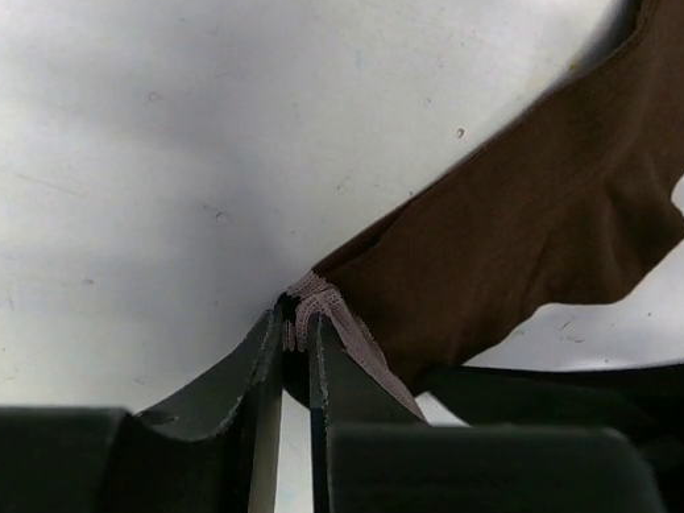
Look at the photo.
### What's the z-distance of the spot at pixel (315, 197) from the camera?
Approximately 14.4 centimetres.

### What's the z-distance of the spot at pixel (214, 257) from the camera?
Approximately 13.9 centimetres.

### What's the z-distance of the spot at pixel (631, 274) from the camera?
Approximately 21.0 centimetres.

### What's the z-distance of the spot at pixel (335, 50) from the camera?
Approximately 12.6 centimetres.

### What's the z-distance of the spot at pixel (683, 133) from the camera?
Approximately 19.8 centimetres.

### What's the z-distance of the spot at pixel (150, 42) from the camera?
Approximately 10.7 centimetres.

